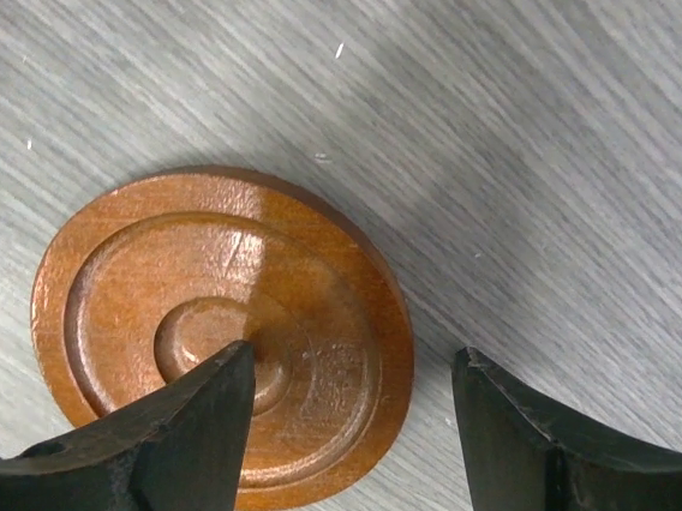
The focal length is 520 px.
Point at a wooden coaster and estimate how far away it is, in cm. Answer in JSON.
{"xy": [208, 258], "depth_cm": 13.6}
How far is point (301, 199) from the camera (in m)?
0.130
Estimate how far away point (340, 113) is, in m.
0.126
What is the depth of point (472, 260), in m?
0.139
